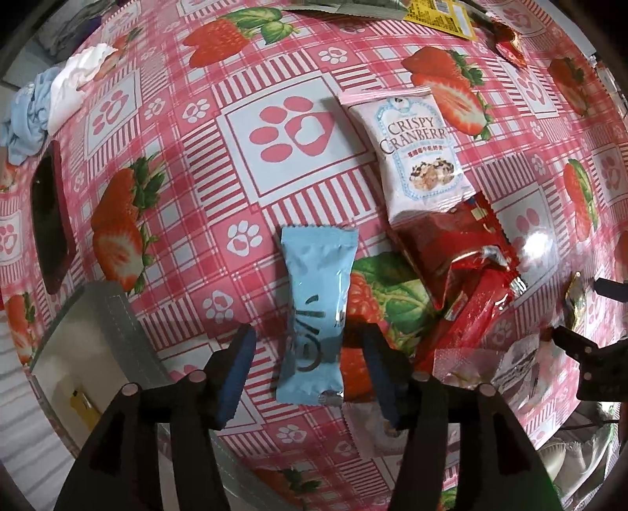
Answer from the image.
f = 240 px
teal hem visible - no
strawberry tablecloth visible - yes
the surface at column 127, row 306 / the surface at column 107, row 202 distance - 8 centimetres
camera range to the light blue snack packet at column 314, row 314 - 11 centimetres
